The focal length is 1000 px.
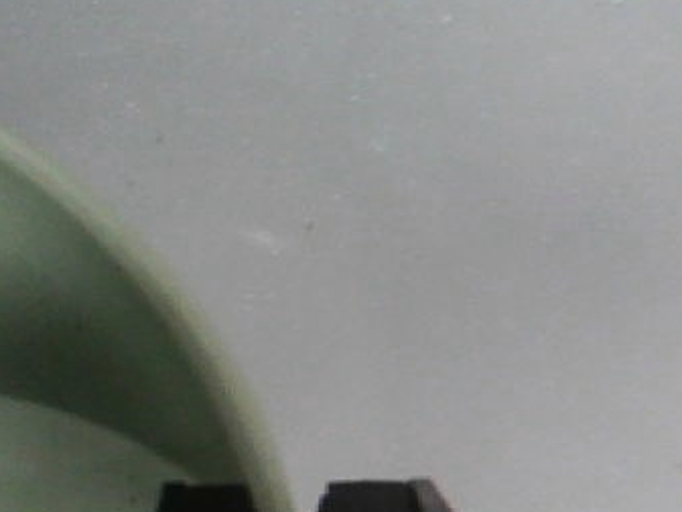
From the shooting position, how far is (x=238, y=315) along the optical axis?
0.732ft

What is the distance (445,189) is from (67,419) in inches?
4.00

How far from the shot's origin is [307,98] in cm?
22.6

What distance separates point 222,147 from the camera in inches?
8.91

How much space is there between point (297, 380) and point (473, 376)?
3.9 centimetres

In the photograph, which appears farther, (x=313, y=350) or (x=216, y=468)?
(x=313, y=350)

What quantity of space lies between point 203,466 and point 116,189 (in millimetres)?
90

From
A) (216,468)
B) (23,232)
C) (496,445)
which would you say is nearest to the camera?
(23,232)

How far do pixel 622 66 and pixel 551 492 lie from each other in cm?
9.2

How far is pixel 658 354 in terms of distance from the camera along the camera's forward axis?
0.22 meters

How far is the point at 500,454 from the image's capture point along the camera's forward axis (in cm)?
21.7

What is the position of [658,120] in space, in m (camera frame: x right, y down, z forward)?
(0.067, -0.028, 0.219)

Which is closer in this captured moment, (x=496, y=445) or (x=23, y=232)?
(x=23, y=232)

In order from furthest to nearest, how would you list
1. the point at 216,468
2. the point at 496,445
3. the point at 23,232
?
the point at 496,445 > the point at 216,468 > the point at 23,232

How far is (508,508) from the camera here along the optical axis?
0.708 feet

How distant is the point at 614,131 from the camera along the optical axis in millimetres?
220

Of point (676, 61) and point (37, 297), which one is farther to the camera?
point (676, 61)

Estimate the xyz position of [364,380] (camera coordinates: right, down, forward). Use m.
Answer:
(0.005, 0.028, 0.220)

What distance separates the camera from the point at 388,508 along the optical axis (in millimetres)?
107

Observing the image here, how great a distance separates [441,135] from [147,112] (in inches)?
2.64

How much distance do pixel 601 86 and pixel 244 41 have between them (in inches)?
3.11

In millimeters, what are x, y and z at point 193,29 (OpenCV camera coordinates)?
(-34, -52, 229)

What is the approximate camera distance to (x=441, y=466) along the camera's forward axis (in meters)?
0.22
